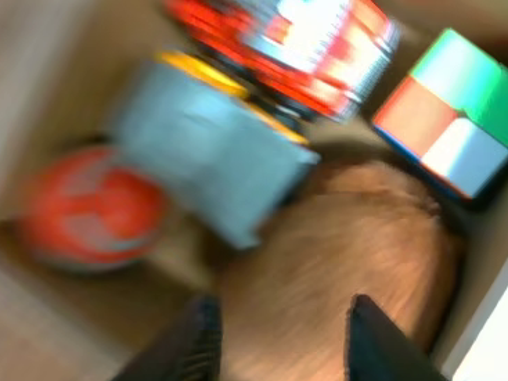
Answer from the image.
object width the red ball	5 cm.
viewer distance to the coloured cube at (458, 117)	18 cm.
